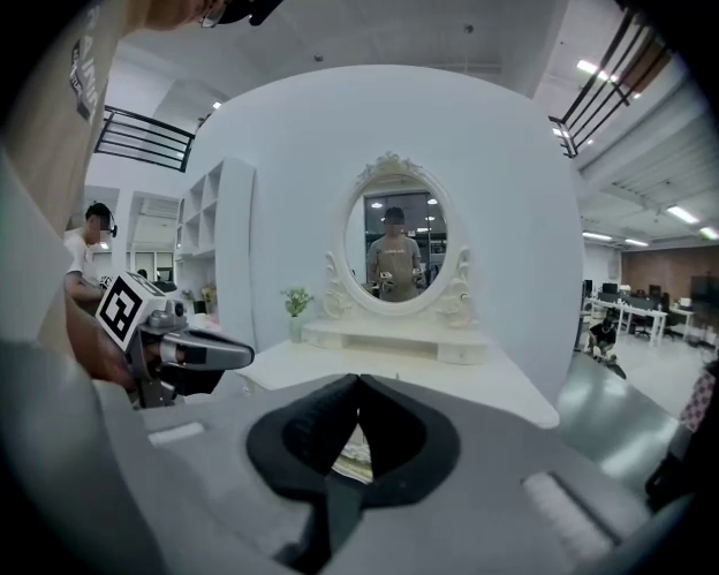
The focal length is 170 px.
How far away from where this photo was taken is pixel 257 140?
1.060 m

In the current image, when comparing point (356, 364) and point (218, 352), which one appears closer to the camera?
point (218, 352)

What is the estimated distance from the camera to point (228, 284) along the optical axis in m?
0.974

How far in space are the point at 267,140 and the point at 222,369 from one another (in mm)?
1603

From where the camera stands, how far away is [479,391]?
39.0cm

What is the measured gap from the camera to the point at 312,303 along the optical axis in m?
0.884

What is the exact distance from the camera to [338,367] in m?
0.580

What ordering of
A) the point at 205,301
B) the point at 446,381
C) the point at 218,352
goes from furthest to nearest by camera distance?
the point at 205,301, the point at 446,381, the point at 218,352

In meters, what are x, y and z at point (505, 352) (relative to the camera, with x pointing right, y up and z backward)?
(0.631, -0.279, -0.595)

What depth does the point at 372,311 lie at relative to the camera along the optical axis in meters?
0.769

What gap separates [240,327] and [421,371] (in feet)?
3.768

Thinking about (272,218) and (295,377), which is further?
(272,218)

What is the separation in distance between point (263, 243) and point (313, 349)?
0.803 meters

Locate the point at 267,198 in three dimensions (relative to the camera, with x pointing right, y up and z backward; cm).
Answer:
(-62.3, 60.5, -103.1)

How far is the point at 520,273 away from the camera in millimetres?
563

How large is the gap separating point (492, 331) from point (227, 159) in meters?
1.804

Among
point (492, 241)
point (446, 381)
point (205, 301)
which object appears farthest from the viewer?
point (205, 301)

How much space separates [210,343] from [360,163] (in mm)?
928

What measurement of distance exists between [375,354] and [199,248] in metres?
1.358

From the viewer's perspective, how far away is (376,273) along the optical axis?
2.634 feet

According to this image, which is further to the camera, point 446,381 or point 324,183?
point 324,183

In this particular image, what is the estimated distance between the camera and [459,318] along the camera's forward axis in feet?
2.138

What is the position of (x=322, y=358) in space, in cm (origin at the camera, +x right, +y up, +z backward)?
(-14.6, -27.9, -64.1)
